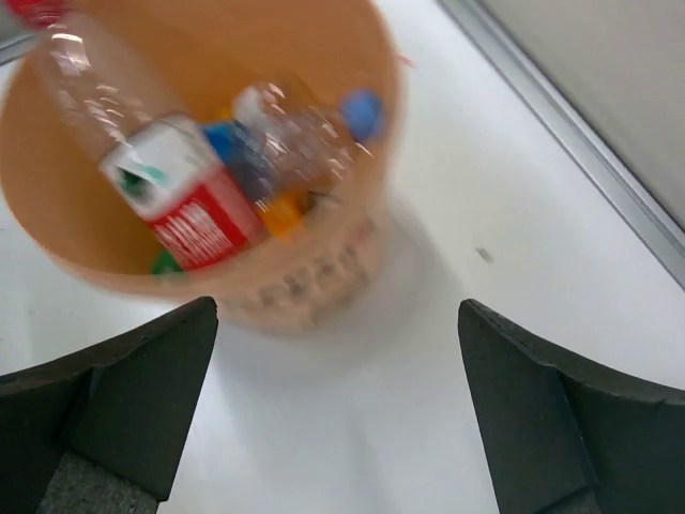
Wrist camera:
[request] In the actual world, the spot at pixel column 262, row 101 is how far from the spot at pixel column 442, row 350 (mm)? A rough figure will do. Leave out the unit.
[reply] 281
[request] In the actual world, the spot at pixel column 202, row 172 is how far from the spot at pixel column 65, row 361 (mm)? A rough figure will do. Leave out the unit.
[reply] 194
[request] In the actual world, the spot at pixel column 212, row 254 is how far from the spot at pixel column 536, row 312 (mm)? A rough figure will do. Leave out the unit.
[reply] 314
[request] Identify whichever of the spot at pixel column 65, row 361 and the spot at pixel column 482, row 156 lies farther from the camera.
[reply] spot at pixel column 482, row 156
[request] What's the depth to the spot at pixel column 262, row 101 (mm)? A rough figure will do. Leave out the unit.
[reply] 342
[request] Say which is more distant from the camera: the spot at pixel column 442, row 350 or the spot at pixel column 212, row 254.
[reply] spot at pixel column 442, row 350
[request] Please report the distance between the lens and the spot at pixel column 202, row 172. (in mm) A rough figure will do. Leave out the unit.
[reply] 266
